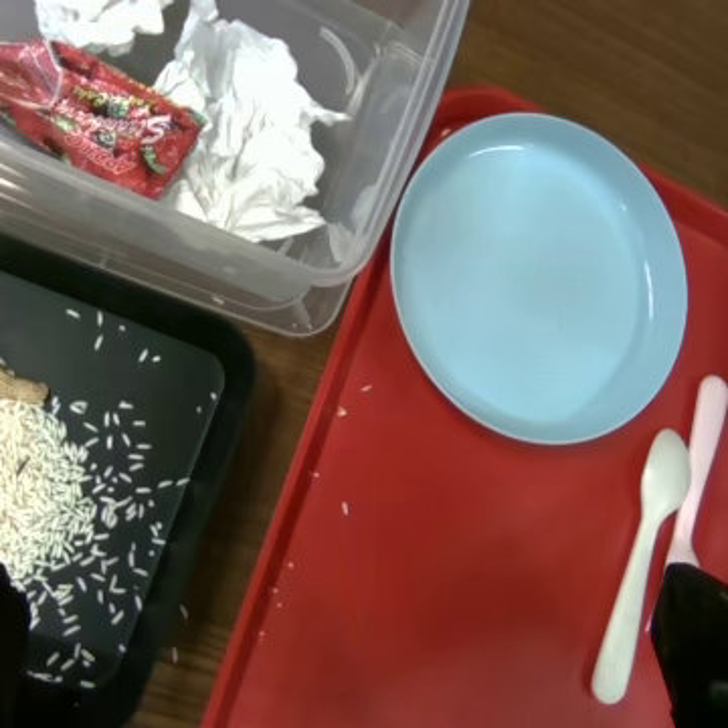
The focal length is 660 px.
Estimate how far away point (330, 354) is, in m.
0.331
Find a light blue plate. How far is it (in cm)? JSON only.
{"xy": [538, 269], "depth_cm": 38.0}
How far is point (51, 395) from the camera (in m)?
0.302
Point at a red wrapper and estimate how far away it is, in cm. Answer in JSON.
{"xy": [85, 112], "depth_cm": 30.1}
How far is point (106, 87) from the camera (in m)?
0.303
